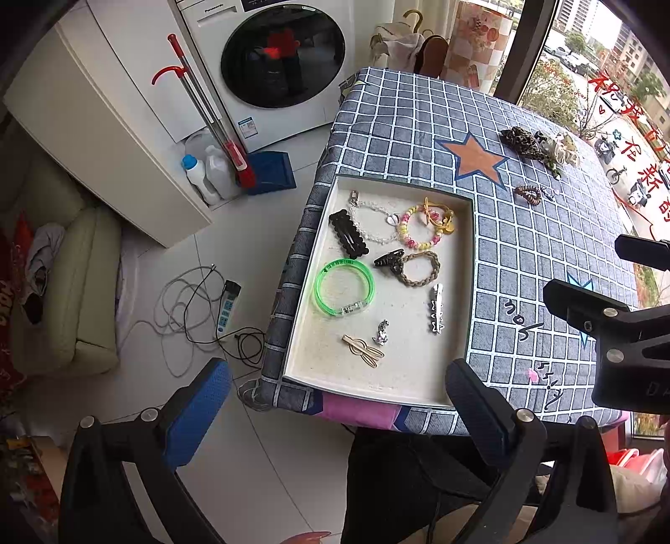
Which is further into the scene, the point at <522, 210> or the point at <445, 421>? Answer: The point at <522, 210>.
What distance separates the point at <367, 216> from the point at <365, 113>? No need to be exact. Answer: 11 inches.
camera to the point at <405, 119> distance pls
No need to be exact. Answer: 17 inches.
The point at <445, 421> is how far from the point at <168, 429>? No need to be exact. Answer: 13 inches.
Range to the point at <168, 429>? No need to be exact. Answer: 2 inches.
Which is nearest the camera out of the point at <240, 451> and the point at <367, 216>? Answer: The point at <367, 216>.
Find out if the point at <365, 113> is farther than 32 inches from the camera
True or false? Answer: False.
